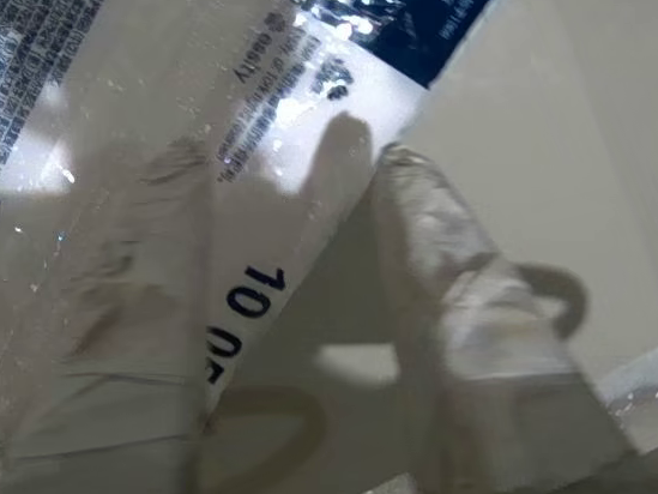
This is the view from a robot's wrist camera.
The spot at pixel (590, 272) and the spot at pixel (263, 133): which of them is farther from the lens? the spot at pixel (590, 272)
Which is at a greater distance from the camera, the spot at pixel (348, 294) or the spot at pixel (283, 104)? the spot at pixel (348, 294)
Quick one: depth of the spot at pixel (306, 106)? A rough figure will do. around 0.15 m
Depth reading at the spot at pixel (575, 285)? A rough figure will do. around 0.22 m
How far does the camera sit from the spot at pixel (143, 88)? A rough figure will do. around 0.15 m
